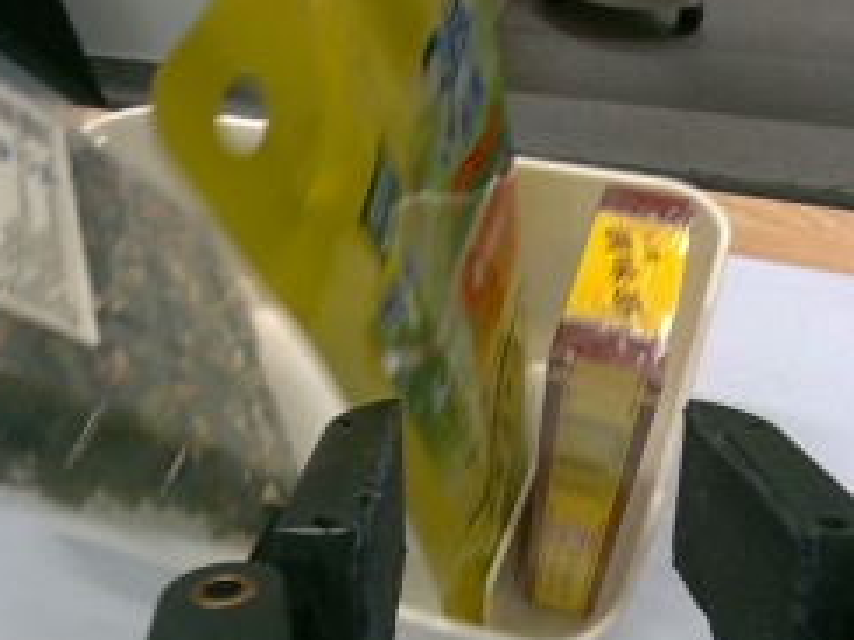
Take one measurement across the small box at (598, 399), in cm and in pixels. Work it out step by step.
Physical size ≈ 2.3 cm
Opposite edges: (547, 389), (654, 410)
Size in the image = √((654 − 547)² + (410 − 389)²) = 109 px
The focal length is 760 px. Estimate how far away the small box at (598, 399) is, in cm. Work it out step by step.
Distance = focal length × physical size / size in the image = 760 × 2.3 / 109 = 16.0 cm
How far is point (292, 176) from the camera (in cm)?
11.2
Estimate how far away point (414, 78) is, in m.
0.132
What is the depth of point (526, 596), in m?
0.247
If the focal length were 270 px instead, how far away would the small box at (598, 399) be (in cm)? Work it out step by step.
Distance = focal length × physical size / size in the image = 270 × 2.3 / 109 = 5.7 cm
